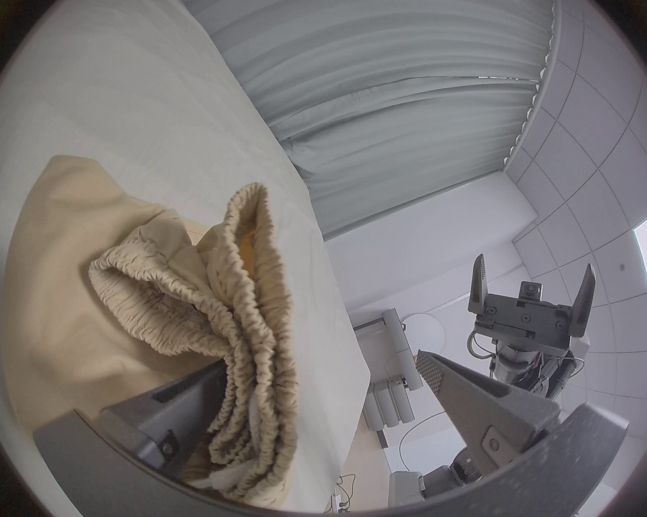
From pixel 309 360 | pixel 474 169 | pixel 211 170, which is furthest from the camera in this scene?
pixel 474 169

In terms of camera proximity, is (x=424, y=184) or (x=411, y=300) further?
(x=411, y=300)

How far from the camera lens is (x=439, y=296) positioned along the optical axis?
2.215 meters

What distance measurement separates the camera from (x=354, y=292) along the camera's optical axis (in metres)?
2.064

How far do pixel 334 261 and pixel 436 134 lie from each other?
63.18 inches

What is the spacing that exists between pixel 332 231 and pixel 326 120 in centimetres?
121.5

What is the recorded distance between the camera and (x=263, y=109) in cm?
87.9

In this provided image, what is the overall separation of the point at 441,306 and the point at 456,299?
229 mm

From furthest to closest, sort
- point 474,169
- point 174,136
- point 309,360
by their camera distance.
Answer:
1. point 474,169
2. point 309,360
3. point 174,136

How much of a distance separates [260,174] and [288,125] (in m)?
0.735

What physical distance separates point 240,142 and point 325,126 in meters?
0.879

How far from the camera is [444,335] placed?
2.128 m

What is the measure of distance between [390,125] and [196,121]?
1.300m

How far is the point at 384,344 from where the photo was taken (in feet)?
7.333

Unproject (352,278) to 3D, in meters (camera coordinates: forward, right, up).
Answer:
(2.084, 0.334, -0.223)

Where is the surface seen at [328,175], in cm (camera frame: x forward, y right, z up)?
(141.2, 4.0, 65.8)

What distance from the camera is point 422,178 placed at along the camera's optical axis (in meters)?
1.650

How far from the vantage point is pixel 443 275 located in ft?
7.291

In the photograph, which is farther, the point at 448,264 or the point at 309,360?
the point at 448,264

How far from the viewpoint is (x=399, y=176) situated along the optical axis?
5.140 feet

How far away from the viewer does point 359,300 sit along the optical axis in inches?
83.91

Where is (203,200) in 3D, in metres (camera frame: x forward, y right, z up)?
(0.230, -0.169, 0.083)
